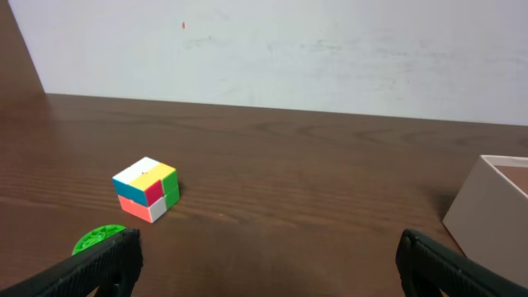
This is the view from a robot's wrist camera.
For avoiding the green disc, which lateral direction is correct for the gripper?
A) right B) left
A) right
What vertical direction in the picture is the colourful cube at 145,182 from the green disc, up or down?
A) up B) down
A) up
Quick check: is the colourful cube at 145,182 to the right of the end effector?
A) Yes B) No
B) No
